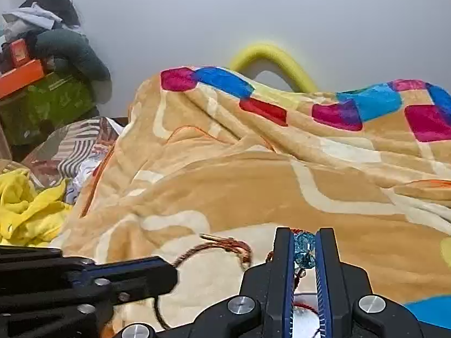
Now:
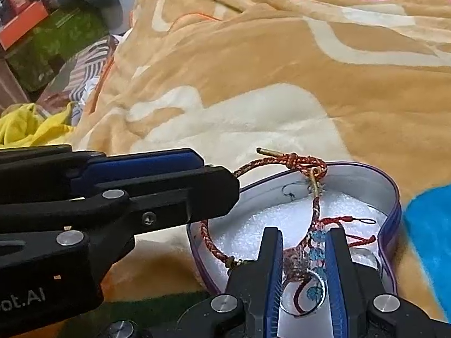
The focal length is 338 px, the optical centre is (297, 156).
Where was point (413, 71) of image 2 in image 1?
[372, 219]
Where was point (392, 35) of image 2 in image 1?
[360, 179]
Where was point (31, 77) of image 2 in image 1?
[17, 131]
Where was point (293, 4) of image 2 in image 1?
[279, 133]
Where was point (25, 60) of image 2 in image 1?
[15, 113]
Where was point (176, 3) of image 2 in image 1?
[175, 112]
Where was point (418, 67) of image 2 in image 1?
[376, 216]
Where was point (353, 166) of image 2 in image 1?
hidden
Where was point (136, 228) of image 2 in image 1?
moved
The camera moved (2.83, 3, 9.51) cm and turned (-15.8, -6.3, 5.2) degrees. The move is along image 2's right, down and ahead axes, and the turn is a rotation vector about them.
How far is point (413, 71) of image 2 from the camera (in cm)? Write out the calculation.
In image 1: (372, 219)
Lens distortion: too large to triangulate
Estimated depth ≈ 25.6 cm
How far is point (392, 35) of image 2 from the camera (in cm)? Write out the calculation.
In image 1: (360, 179)
Lens distortion: too large to triangulate
Estimated depth ≈ 30.4 cm
